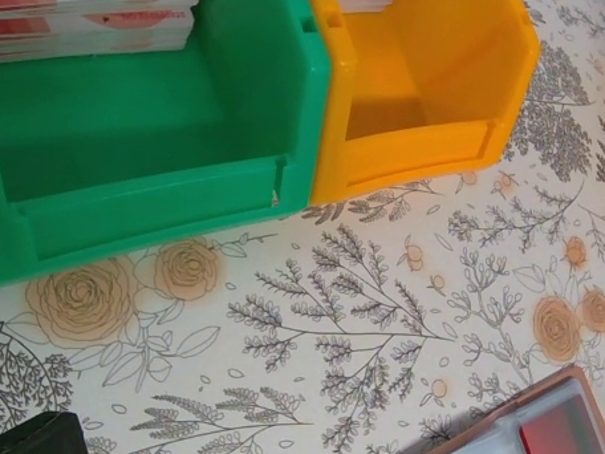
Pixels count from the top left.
If someone looks at a mirrored copy of this photo, which side, left or right, should they search for the green bin at (125, 151)?

right

Which side of the image centre has room free of the green bin at (125, 151), right or left?

right

